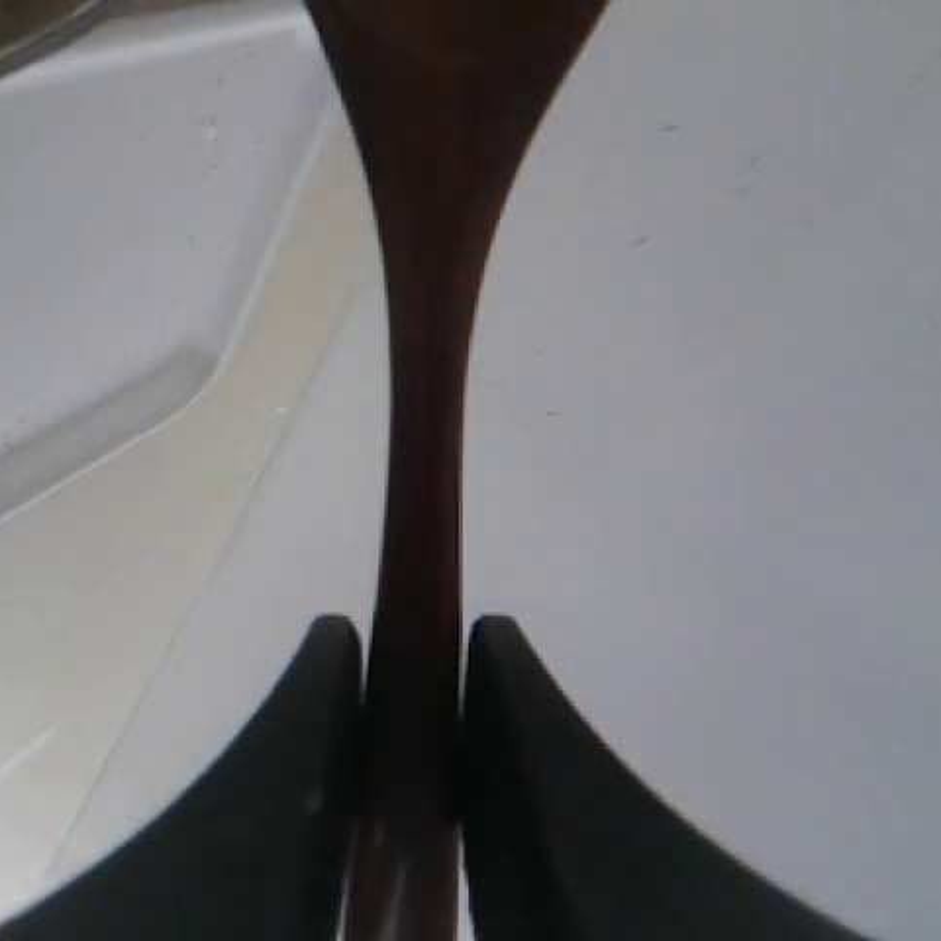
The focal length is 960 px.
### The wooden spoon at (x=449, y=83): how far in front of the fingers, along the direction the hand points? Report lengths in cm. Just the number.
1.2

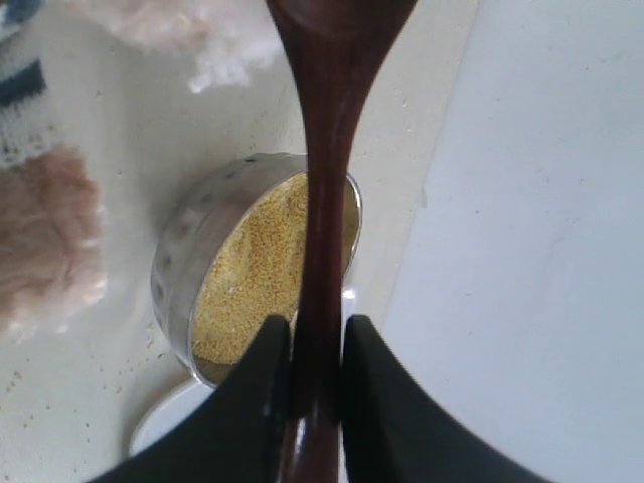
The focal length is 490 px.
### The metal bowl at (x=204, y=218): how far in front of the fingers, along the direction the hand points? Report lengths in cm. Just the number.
11.5

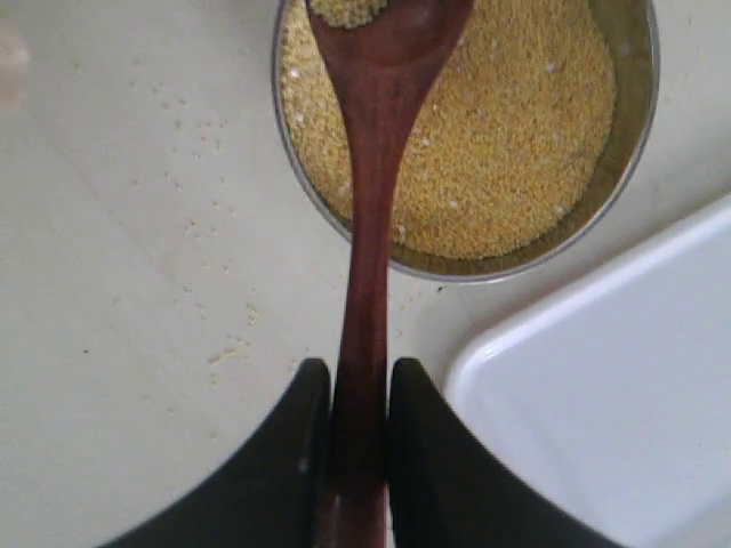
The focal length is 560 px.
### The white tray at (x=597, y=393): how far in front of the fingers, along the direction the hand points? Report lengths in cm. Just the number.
15.4

